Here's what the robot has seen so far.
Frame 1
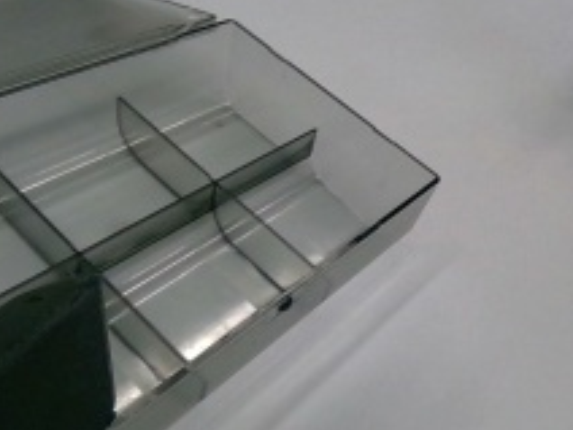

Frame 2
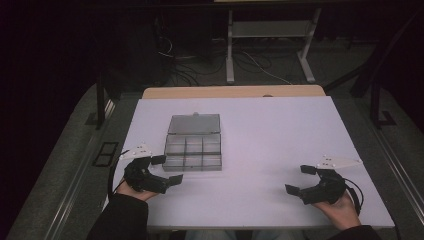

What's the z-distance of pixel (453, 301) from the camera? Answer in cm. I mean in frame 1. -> 24.8cm.
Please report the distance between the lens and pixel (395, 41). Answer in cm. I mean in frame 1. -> 38.6cm.
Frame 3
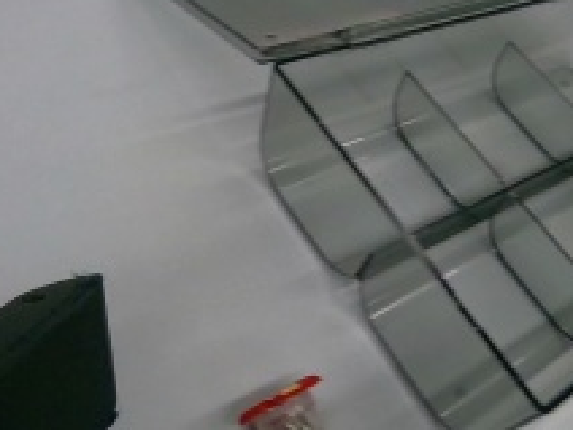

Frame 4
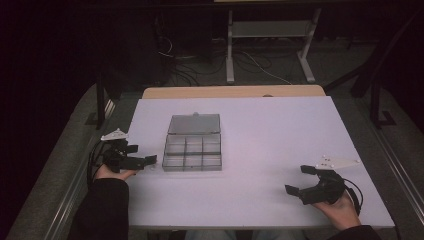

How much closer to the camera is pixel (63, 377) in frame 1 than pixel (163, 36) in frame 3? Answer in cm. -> 16.7cm.
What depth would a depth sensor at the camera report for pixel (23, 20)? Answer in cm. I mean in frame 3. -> 23.4cm.
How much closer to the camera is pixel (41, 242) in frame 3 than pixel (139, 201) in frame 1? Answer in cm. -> 6.6cm.
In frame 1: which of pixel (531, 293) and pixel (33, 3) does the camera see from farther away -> Pixel (33, 3).
